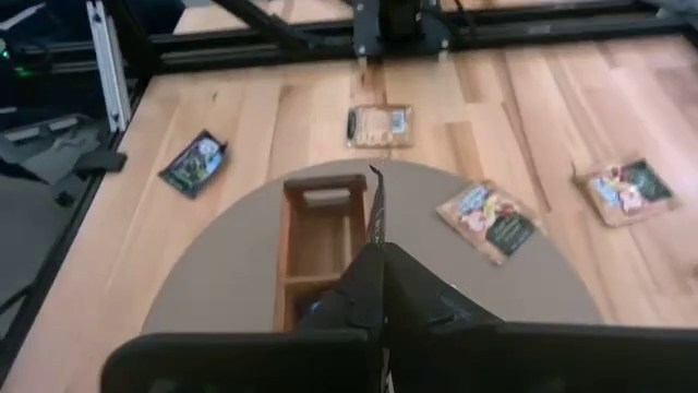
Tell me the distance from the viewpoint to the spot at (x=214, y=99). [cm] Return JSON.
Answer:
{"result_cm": 47.2}
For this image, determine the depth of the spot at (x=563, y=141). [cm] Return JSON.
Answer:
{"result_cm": 38.0}
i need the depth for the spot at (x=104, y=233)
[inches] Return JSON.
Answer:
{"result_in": 14.5}
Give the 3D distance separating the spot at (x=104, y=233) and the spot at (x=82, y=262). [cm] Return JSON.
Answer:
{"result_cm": 3.4}
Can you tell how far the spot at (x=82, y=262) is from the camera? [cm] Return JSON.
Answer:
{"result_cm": 35.0}
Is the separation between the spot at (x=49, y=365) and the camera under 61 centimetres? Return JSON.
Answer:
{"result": true}
